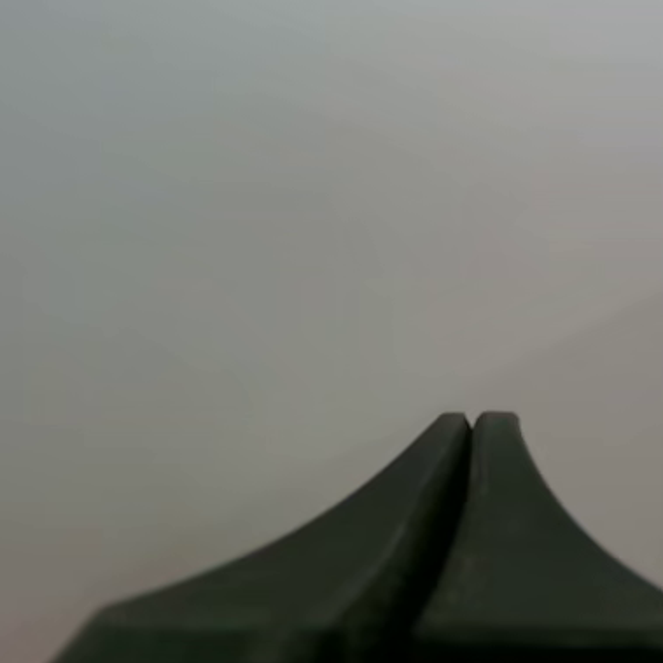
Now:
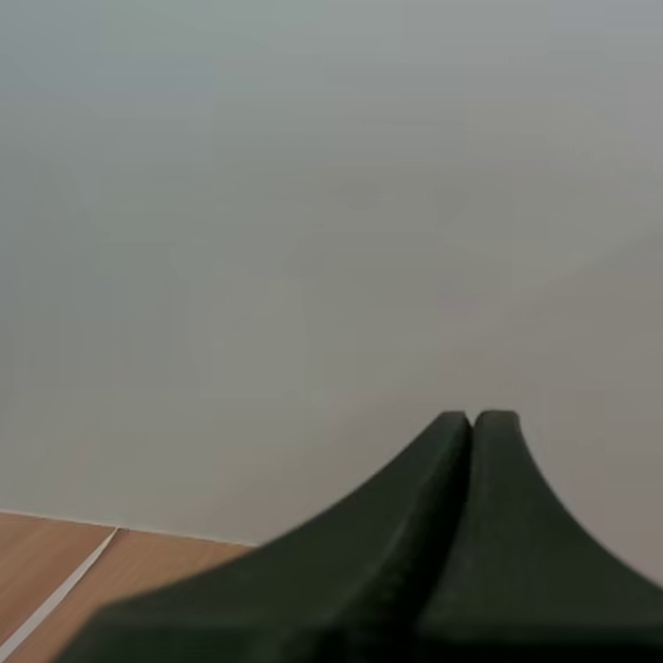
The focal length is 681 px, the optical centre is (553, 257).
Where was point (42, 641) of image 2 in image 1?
out of view
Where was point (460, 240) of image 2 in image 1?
[268, 405]
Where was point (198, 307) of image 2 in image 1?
out of view
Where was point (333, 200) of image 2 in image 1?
[131, 366]
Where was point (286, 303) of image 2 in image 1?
[78, 457]
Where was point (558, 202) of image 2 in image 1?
[365, 376]
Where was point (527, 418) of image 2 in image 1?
hidden
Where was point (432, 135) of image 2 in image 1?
[238, 314]
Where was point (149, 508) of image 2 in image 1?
out of view
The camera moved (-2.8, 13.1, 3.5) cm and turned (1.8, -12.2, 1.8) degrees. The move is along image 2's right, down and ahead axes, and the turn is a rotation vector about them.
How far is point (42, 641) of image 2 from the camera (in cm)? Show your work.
Same point in image 1: out of view, so can't triangulate
Depth by eye ≈ 50.2 cm
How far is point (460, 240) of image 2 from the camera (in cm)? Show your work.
Same point in image 1: (268, 405)
Lens distortion: small
Corrected for the turn = (268, 405) rotated by (-1.8, 12.2, -1.8) degrees = (430, 424)
Shift in y = 424 - 240 = 184 px
Pixels from centre = 424 - 257 = 167 px
Depth = (focal length × move down - pixels from centre × move ahead) / shift = (681 × 13.1 - 167 × 3.5) / 184 = (8921.1 - 584.5) / 184 = 8336.6 / 184 = 45.3 cm
